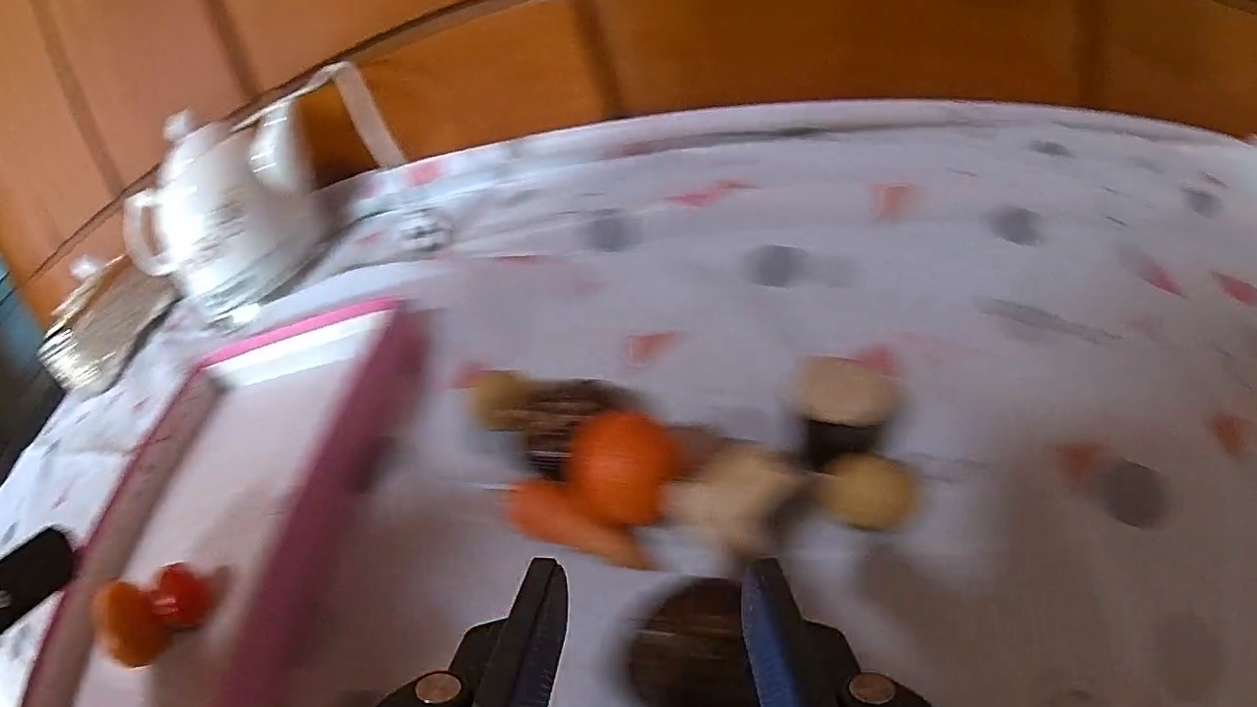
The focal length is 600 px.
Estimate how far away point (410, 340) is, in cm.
29.6
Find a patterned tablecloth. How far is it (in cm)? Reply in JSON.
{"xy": [1056, 280], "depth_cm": 24.4}
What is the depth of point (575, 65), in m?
0.415
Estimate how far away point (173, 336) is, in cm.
46.4
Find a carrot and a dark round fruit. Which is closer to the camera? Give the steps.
Carrot: at (574, 519), depth ≈ 19.2 cm
Dark round fruit: at (691, 660), depth ≈ 14.1 cm
Depths: 14.1 < 19.2
Closer to the camera: dark round fruit
